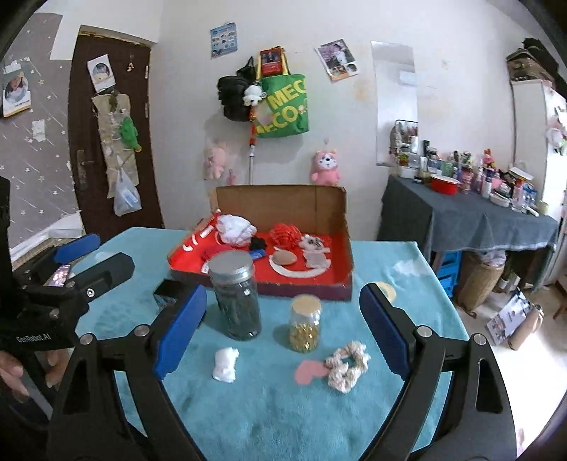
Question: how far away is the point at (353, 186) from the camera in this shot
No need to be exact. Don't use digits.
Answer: one thousand three hundred eighty-five millimetres

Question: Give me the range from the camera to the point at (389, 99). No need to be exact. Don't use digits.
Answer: one thousand one hundred four millimetres

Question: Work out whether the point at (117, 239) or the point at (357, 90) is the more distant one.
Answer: the point at (357, 90)

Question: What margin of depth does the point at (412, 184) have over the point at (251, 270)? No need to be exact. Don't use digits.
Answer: seven hundred sixty-eight millimetres

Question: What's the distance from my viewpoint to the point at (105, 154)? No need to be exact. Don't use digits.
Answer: one thousand fifty-five millimetres

